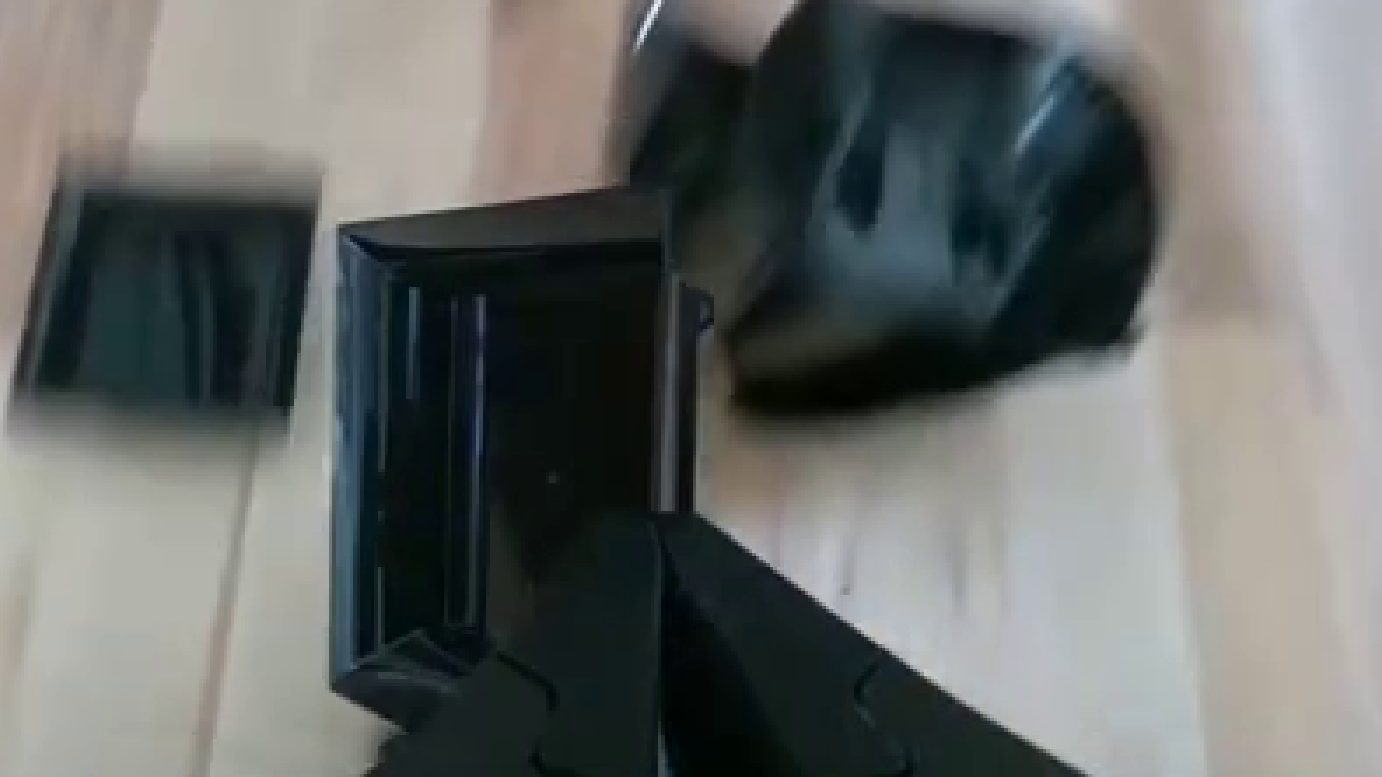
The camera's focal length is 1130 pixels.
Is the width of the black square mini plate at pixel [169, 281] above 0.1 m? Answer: nope
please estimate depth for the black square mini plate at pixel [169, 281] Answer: approximately 27 cm
